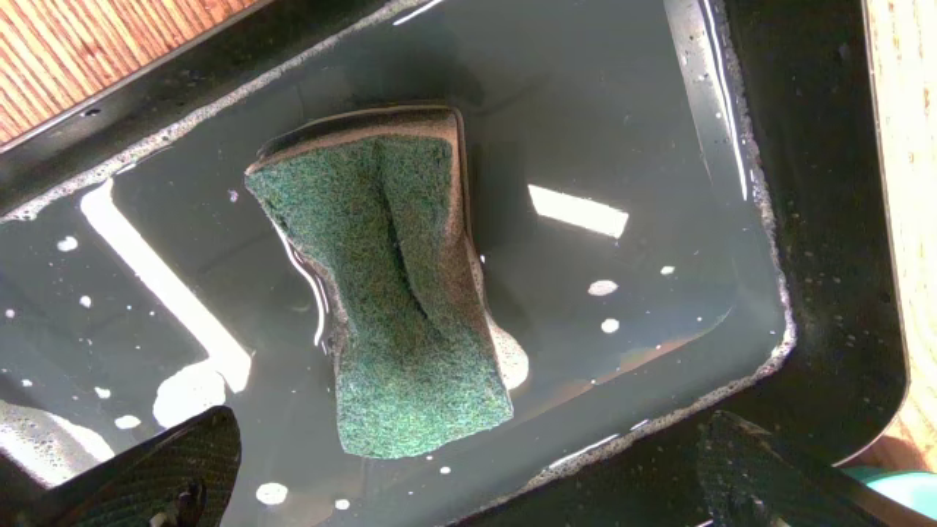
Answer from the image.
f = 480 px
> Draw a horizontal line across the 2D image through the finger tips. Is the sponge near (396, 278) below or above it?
The sponge near (396, 278) appears above the finger tips in the 2D image.
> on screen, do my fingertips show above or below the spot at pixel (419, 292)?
The fingertips appear below the spot at pixel (419, 292) in the camera image.
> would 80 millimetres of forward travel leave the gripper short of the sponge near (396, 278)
No.
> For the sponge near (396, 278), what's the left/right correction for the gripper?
Probably 1.8 centimetres to the left.
